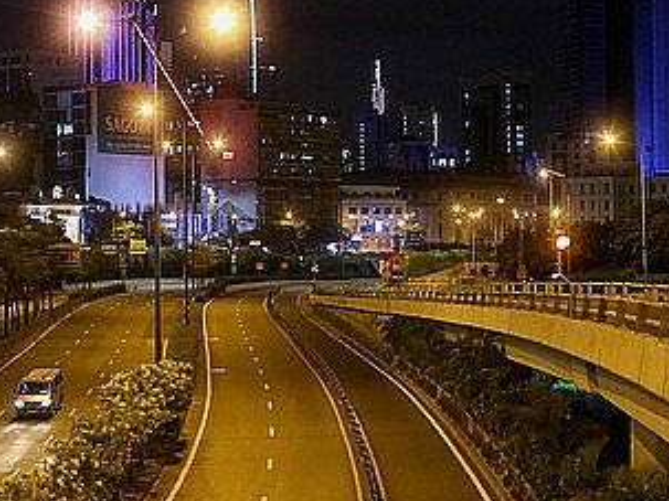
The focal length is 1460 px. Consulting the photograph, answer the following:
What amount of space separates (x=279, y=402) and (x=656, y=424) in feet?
96.5

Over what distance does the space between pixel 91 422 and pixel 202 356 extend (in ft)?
109

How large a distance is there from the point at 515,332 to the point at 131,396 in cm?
1141

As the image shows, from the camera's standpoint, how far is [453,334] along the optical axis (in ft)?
214

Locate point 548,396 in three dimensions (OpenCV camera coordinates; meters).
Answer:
(6.06, 4.11, 41.69)

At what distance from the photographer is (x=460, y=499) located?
3392 cm

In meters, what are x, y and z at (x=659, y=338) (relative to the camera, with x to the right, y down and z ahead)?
(5.01, 1.36, 22.72)

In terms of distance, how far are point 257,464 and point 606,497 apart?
16.5m

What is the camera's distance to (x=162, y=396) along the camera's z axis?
40260 mm

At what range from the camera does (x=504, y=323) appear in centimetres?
4518

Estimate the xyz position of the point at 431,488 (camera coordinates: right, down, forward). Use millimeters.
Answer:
(2321, 5696, 35321)

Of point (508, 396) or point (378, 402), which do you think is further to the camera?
point (378, 402)

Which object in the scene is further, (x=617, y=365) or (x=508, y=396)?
(x=508, y=396)

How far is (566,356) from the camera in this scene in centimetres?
3692

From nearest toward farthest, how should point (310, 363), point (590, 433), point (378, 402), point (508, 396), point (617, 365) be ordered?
1. point (617, 365)
2. point (590, 433)
3. point (508, 396)
4. point (378, 402)
5. point (310, 363)

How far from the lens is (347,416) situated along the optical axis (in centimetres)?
4889

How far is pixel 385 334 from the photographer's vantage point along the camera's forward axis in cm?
7471

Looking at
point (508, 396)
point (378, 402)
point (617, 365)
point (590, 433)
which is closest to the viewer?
point (617, 365)

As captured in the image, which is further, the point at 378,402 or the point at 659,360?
the point at 378,402

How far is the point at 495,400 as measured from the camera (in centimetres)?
4365

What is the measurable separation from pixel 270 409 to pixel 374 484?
15.5 m

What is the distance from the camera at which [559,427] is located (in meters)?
37.0

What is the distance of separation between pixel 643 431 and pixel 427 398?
2524cm
